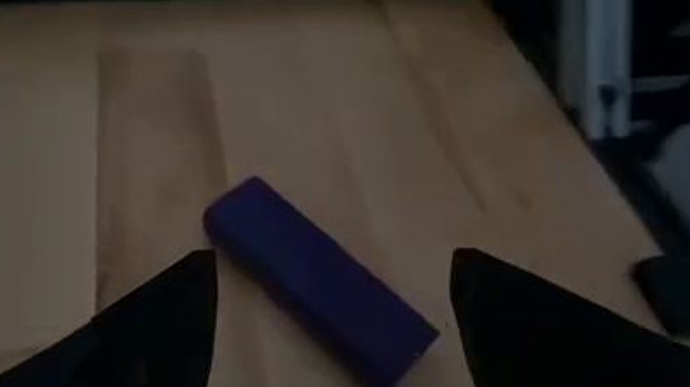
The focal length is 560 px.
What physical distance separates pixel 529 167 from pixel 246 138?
4.47 inches

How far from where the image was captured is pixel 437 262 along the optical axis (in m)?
0.196

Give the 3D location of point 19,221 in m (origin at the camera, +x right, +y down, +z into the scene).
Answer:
(-0.107, 0.009, 0.173)

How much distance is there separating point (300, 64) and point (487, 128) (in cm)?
8.6

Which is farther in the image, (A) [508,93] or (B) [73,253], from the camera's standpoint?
(A) [508,93]

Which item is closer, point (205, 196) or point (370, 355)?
point (370, 355)

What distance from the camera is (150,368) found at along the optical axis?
0.067 metres

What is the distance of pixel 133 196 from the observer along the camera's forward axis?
18.8cm

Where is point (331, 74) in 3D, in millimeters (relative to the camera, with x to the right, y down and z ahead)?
(-7, -53, 246)

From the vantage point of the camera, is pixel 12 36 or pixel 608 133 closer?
pixel 12 36

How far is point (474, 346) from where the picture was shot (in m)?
0.099

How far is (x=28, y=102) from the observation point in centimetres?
20.5

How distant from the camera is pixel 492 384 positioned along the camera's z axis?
3.68 inches

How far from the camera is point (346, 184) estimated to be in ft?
0.687

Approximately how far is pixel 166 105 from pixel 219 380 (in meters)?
0.113

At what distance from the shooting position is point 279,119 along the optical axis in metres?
0.223

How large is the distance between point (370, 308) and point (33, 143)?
5.32 inches

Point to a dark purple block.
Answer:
(320, 284)
